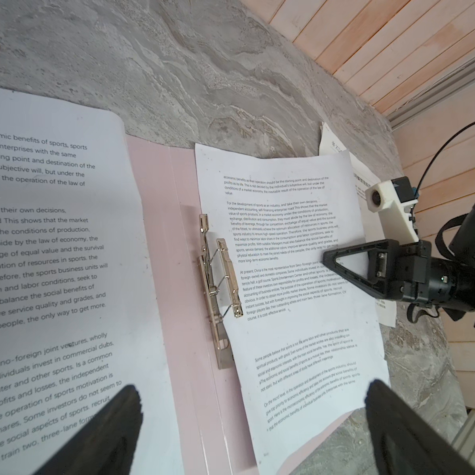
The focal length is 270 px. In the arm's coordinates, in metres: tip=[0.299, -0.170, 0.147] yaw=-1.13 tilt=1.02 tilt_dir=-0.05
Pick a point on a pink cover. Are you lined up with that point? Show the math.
Pink cover: pixel (214, 431)
Where the gripper would land if lowered vertically: (134, 380)
Offset right in the picture ≈ 0.069 m
Offset up in the picture ≈ -0.038 m
Picture right, in the arm's axes = (cos(yaw), sin(yaw)) = (cos(-1.13), sin(-1.13)) = (0.427, -0.904)
Picture up, in the arm's axes = (-sin(yaw), cos(yaw)) = (0.904, 0.427)
Move = offset right × picture right + offset up × picture up = 0.069 × (0.427, -0.904) + (-0.038) × (0.904, 0.427) = (-0.005, -0.079) m
New position = tip + move = (0.299, -0.170) + (-0.005, -0.079) = (0.294, -0.249) m
Distance to move = √((-0.005)² + (-0.079)²) = 0.079 m
Lined up (within 0.02 m)? 0.079 ≥ 0.02, so no
